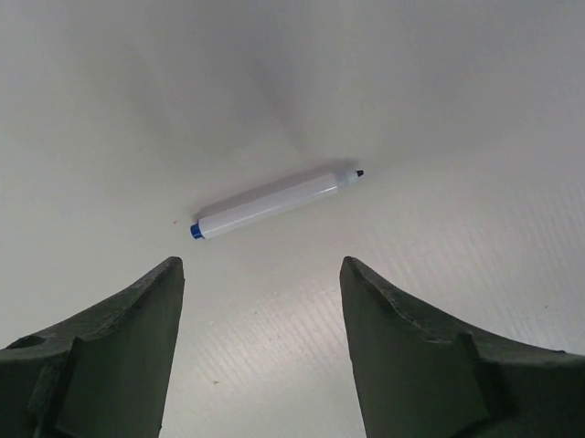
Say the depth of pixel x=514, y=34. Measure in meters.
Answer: 0.162 m
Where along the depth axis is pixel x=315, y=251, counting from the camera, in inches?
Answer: 7.6 in
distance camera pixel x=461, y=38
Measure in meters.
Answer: 0.163 m
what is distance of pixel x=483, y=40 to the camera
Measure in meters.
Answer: 0.163 m
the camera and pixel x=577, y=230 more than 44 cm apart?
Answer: No
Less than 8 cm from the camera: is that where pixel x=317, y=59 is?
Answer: No
